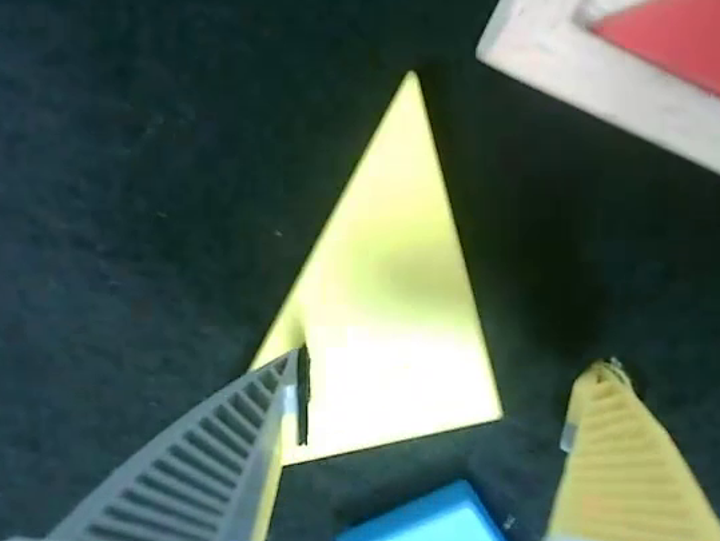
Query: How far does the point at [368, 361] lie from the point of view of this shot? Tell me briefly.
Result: The camera is 11.8 cm from the point at [368, 361].
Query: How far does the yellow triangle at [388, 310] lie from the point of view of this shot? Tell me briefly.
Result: The camera is 11.3 cm from the yellow triangle at [388, 310].
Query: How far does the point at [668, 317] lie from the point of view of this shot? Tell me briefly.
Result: The camera is 11.6 cm from the point at [668, 317].
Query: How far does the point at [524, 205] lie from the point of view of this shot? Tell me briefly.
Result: The camera is 10.6 cm from the point at [524, 205].
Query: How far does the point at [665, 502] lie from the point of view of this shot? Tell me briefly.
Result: The camera is 8.5 cm from the point at [665, 502].
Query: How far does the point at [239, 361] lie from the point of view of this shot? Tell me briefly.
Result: The camera is 12.4 cm from the point at [239, 361].
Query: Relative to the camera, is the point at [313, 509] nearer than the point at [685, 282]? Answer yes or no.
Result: No
